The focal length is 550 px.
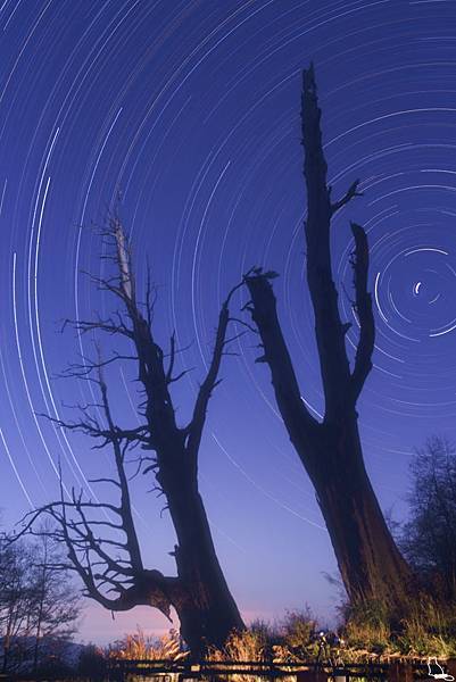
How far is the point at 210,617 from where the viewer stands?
11281mm

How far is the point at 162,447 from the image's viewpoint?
13109mm

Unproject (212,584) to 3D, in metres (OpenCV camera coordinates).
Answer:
(-0.34, 5.20, 11.73)

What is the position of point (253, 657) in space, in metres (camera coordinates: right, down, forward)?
(0.36, 4.62, 8.02)

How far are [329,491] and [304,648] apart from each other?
3687 mm

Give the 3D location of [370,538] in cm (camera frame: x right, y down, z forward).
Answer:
(269, 373, 1041)

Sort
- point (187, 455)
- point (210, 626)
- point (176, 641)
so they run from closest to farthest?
point (176, 641), point (210, 626), point (187, 455)

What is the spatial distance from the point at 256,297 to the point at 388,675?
9.46 meters

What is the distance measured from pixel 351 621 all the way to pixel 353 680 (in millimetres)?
2334

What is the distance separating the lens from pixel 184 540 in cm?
1223

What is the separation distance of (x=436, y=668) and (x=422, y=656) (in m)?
1.31

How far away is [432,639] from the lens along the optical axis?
268 inches

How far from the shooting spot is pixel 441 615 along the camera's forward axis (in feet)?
24.5

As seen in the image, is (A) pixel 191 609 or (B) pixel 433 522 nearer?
(A) pixel 191 609

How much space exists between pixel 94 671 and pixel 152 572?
15.0ft

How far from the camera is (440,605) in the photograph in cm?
775

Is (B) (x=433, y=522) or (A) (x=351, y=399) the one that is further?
(B) (x=433, y=522)

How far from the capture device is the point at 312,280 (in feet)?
45.3

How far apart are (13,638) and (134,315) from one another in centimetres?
2395

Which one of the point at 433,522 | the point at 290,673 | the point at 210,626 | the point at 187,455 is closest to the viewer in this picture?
the point at 290,673

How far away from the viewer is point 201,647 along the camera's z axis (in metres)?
10.9

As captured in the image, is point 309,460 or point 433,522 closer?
point 309,460

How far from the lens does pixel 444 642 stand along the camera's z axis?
20.7 feet
